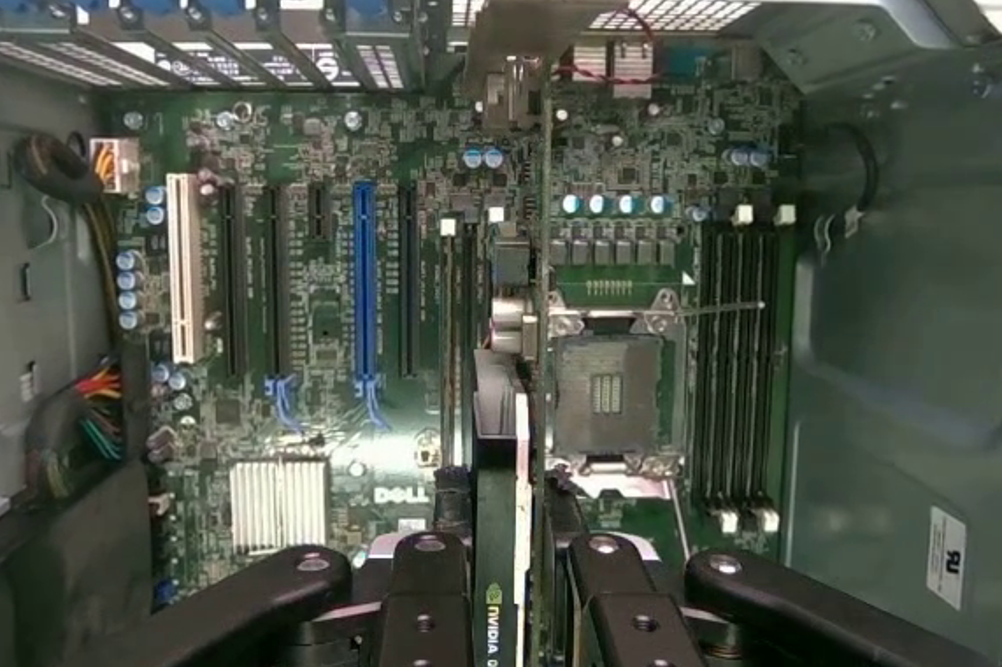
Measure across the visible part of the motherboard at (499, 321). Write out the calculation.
Real span ≈ 30.8 cm
Edge pixels: (144, 346), (788, 302)
Span in pixels = √((788 − 144)² + (346 − 302)²) = 646 px
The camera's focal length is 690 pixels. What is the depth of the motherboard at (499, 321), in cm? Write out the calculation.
Distance from the camera = focal length × real span / span in pixels = 690 × 30.8 / 646 = 32.9 cm
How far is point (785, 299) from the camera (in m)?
0.33
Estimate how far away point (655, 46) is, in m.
0.30
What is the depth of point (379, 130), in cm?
32.0
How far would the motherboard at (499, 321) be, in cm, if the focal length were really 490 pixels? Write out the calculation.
Distance from the camera = focal length × real span / span in pixels = 490 × 30.8 / 646 = 23.4 cm
